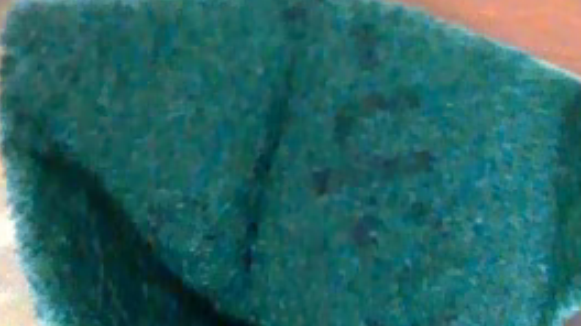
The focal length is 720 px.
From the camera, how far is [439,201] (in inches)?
2.98

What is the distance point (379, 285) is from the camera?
0.075 meters

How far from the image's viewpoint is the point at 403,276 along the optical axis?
75 millimetres

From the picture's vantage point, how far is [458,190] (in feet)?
0.249

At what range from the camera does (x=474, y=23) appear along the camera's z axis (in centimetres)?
31.6
